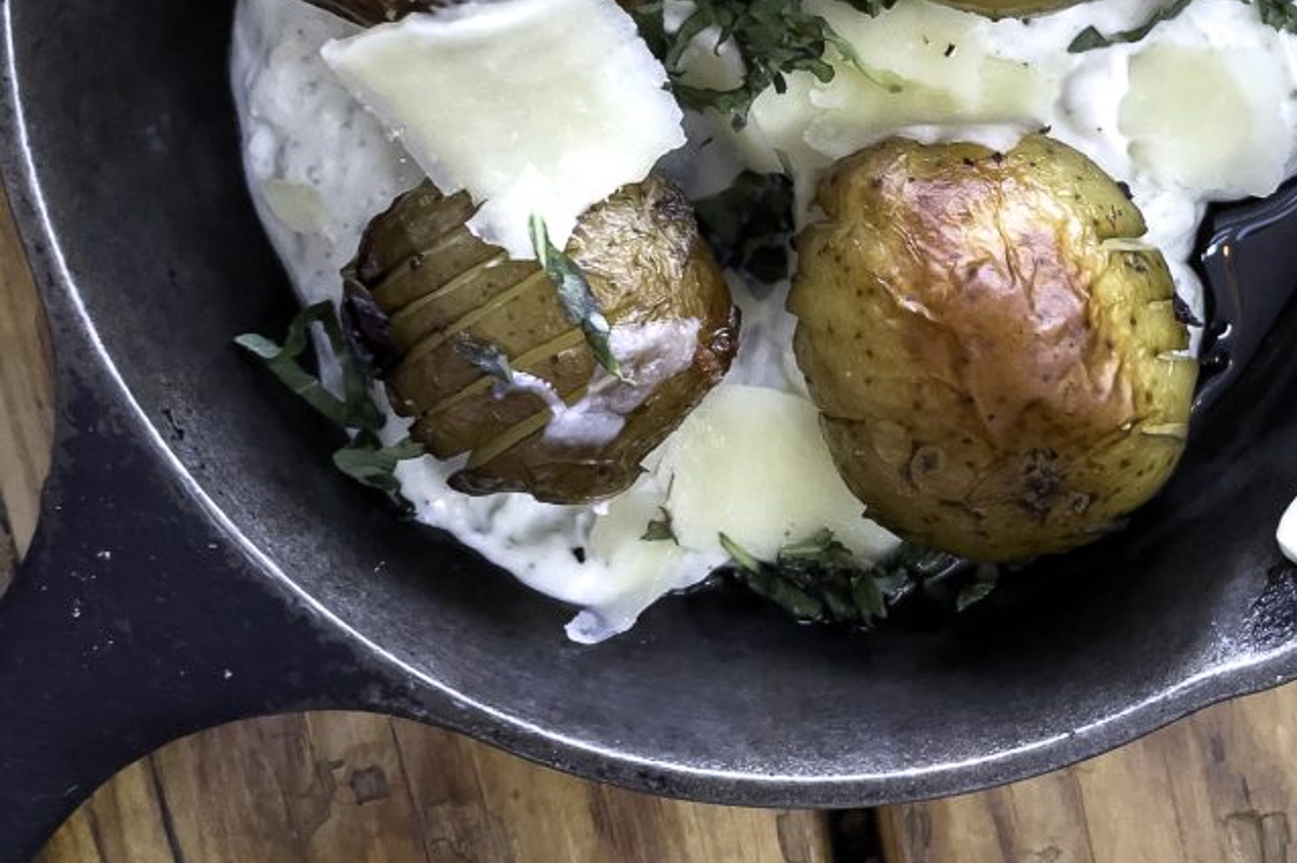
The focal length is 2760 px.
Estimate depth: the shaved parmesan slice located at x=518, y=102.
About 33.3 cm
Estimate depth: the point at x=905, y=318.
About 33.9 cm
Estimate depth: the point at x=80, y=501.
About 33.3 cm
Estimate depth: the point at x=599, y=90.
About 33.5 cm
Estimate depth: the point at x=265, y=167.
About 37.2 cm
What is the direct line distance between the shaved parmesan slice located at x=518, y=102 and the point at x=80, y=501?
About 7.2 cm
